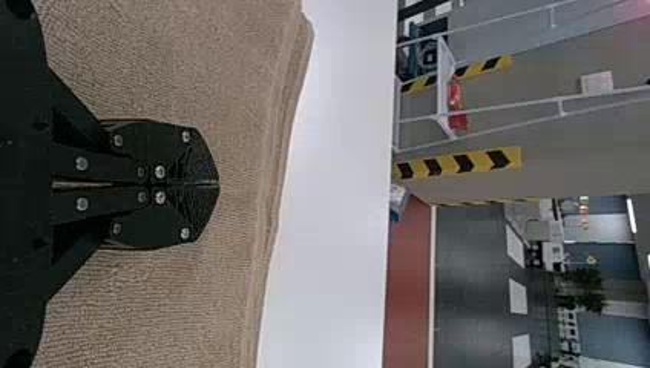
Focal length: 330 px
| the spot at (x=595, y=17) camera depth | 178.4 centimeters |
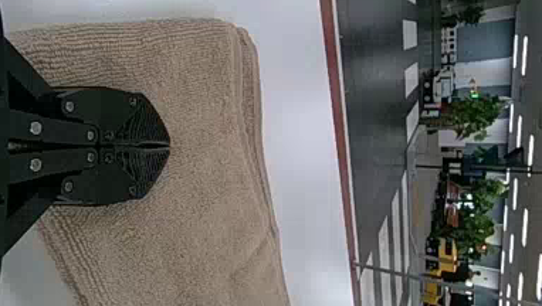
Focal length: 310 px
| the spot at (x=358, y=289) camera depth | 316.8 centimeters |
